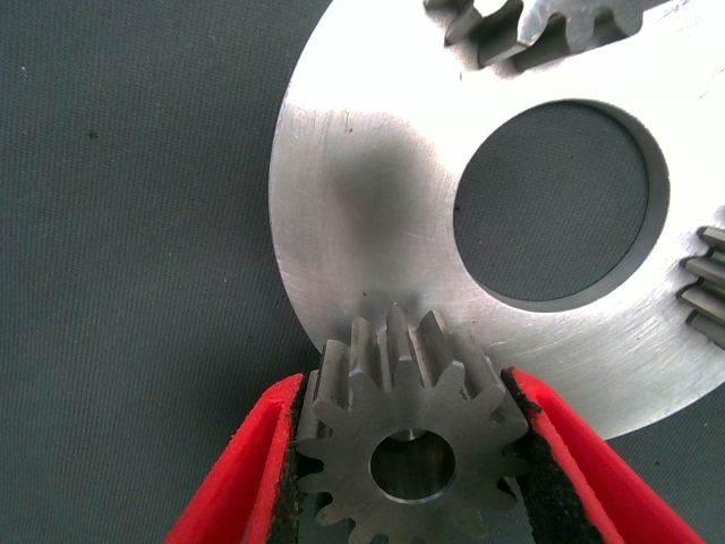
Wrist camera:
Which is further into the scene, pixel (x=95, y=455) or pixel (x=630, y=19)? Pixel (x=95, y=455)
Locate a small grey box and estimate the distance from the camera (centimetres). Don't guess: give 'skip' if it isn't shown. skip
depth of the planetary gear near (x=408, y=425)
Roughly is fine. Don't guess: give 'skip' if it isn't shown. About 7 cm
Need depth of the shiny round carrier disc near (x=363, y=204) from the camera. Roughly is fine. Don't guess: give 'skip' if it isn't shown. About 10 cm
